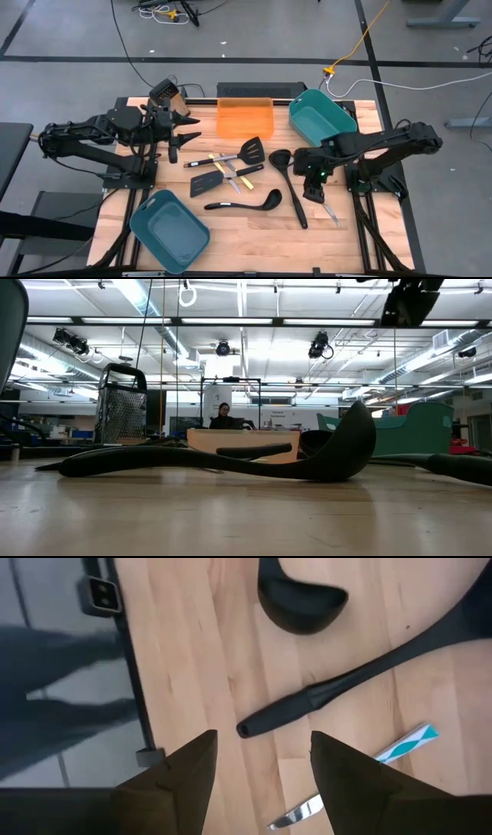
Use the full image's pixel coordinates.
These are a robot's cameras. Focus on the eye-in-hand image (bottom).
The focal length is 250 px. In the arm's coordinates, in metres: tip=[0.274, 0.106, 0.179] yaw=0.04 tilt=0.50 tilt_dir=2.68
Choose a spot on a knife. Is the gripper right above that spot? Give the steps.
Knife: pixel (406, 744)
Spot straight below the gripper: (323, 698)
Gap right in the image ≈ 0.079 m
Gap up in the image ≈ -0.043 m
Image right, in the arm's axes = (cos(yaw), sin(yaw)) = (cos(0.04), sin(0.04)) = (0.999, 0.040)
Image up, in the arm's axes = (-sin(yaw), cos(yaw)) = (-0.040, 0.999)
Move = gap right × image right + gap up × image up = 0.079 × (0.999, 0.040) + (-0.043) × (-0.040, 0.999) = (0.081, -0.040) m
Target = tip + move = (0.274, 0.106) + (0.081, -0.040) = (0.355, 0.066) m
Length of the move = √(0.081² + (-0.040)²) = 0.090 m
Lined up (within 0.02 m)? 0.090 ≥ 0.02, so no
